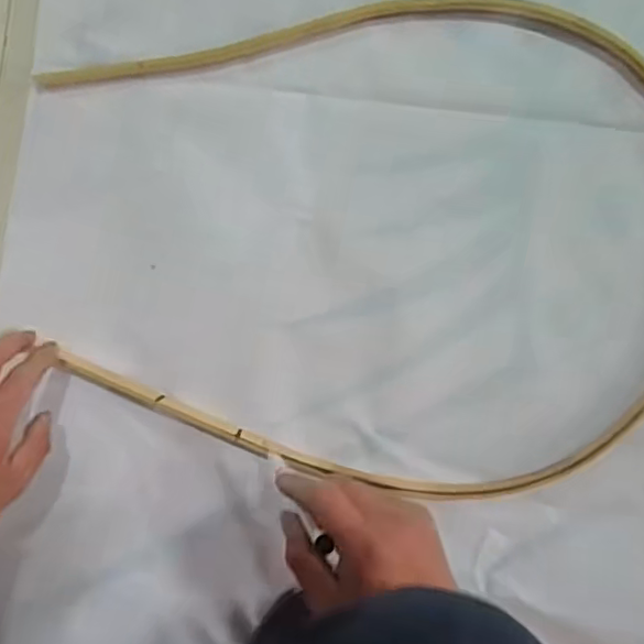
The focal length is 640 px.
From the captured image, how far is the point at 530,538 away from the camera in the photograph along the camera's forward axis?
0.534m

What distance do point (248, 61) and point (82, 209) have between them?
19.0 centimetres

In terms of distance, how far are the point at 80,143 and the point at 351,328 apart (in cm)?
27.8

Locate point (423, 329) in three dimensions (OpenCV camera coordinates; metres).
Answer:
(0.086, 0.007, 0.539)

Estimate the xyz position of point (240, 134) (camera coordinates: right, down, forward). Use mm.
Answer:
(-67, -154, 526)

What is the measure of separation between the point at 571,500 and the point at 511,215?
0.241 m

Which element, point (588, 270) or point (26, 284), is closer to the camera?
point (588, 270)

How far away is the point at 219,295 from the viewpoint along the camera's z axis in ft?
1.805

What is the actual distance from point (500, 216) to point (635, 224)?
0.103 m

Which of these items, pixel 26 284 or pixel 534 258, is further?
pixel 26 284

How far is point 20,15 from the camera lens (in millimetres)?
547

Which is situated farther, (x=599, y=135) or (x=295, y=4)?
(x=295, y=4)

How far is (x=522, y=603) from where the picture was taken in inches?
20.99

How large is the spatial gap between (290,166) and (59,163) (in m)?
0.200

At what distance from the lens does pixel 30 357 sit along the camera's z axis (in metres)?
0.493

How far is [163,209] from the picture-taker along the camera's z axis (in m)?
0.547

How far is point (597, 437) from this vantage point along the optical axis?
1.681 ft

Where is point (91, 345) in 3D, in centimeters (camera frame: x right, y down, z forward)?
(-20.1, 2.0, 56.4)

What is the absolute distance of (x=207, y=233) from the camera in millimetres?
545

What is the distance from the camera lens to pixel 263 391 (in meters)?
0.551

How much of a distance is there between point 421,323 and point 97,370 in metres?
0.279
